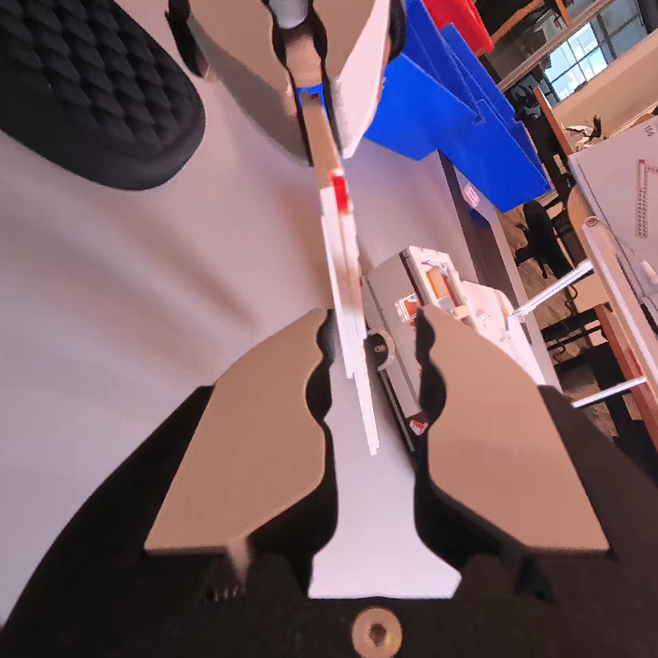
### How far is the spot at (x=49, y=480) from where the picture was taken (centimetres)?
approx. 16.3 centimetres

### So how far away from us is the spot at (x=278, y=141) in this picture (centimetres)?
approx. 13.9 centimetres

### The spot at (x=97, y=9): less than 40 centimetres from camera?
yes

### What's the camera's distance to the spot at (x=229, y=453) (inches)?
approx. 3.1 inches

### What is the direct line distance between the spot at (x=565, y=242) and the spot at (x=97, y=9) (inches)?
approx. 116.3 inches

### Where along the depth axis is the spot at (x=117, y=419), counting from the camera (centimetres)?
approx. 18.7 centimetres

